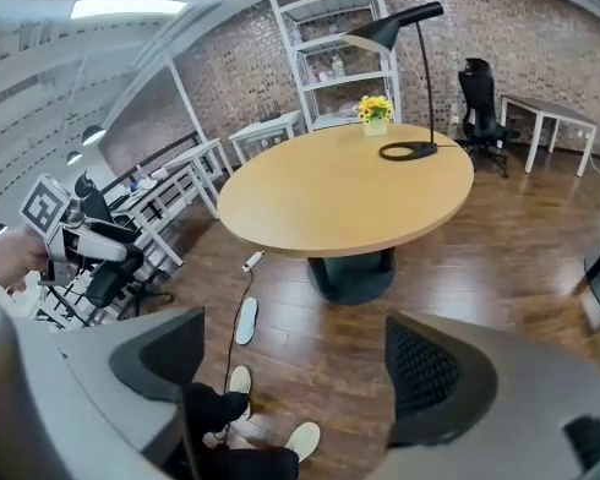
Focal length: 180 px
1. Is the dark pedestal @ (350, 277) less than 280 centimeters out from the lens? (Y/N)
Y.
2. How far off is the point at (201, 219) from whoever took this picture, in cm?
235.4 centimeters.
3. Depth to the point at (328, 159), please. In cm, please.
71.5 centimeters.
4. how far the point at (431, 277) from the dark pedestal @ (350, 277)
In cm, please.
52.5 centimeters.
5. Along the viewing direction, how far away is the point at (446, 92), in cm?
163.1 centimeters.
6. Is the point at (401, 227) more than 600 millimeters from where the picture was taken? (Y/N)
N.
